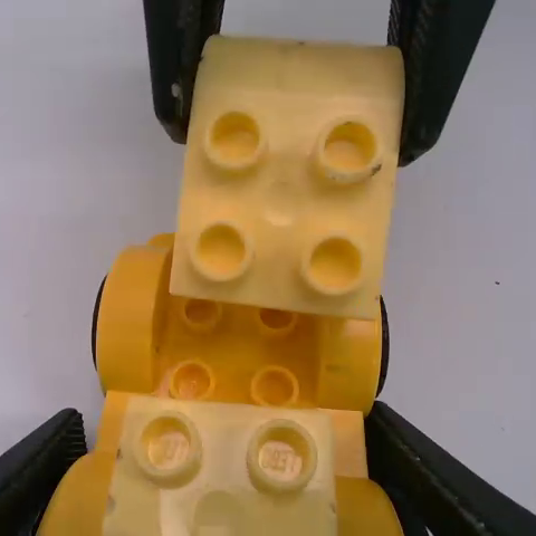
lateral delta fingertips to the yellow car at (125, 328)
Best guess: 1.8cm to the left.
